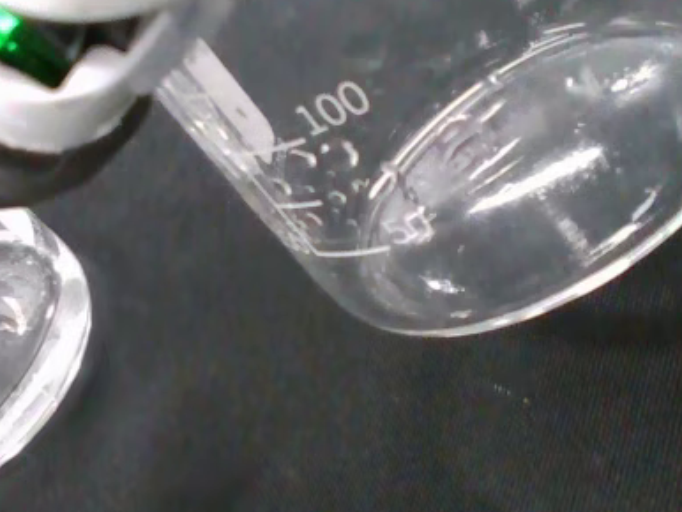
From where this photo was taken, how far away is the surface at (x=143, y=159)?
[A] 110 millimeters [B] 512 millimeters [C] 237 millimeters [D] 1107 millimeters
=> C
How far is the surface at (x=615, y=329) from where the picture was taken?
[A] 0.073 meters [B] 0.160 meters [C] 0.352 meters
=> B
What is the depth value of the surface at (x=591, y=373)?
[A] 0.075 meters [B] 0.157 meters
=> B
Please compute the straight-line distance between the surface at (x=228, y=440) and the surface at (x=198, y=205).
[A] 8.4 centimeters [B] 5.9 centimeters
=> B
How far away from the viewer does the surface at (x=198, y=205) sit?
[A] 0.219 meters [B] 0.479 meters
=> A
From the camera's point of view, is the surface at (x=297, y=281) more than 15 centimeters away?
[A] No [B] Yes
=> B
